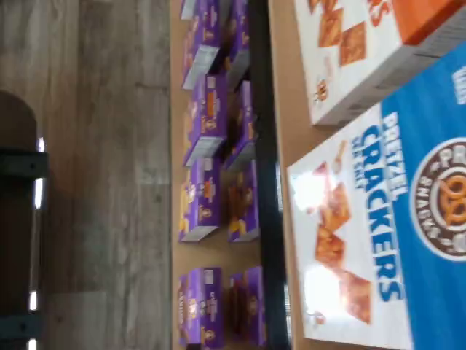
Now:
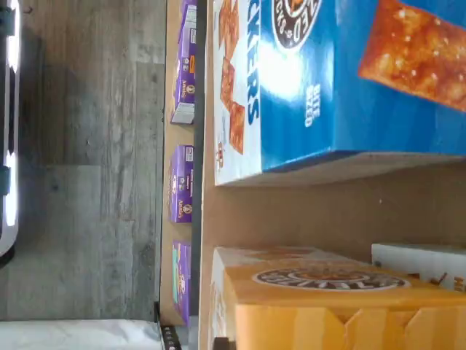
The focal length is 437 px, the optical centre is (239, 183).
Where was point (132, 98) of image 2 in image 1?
[138, 220]
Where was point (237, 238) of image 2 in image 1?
out of view
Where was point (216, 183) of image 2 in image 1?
[309, 337]
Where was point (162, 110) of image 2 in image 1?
[168, 229]
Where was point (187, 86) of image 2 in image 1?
[204, 210]
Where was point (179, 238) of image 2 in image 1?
out of view
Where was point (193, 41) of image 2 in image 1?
[208, 168]
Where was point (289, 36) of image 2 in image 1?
[446, 244]
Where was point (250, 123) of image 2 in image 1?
[382, 300]
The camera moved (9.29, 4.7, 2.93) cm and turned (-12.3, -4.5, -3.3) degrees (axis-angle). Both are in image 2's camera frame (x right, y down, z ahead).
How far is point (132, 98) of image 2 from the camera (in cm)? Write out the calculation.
Same point in image 1: (138, 220)
Lens distortion: small
With the camera's turn undone = (138, 220) rotated by (12.3, 4.5, 3.3) degrees = (174, 121)
Shift in x = 174 - 132 = 42 px
Pixels from centre = 174 - 239 = -65 px
Depth = (focal length * move right - pixels from centre * move ahead) / shift = (437 * 9.29 - (-65) * 2.93) / 42 = (4059.73 - (-190.45)) / 42 = 4250.18 / 42 = 101.2 cm
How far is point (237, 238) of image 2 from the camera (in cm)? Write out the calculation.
Same point in image 1: out of view, so can't triangulate
Depth ≈ 33.0 cm
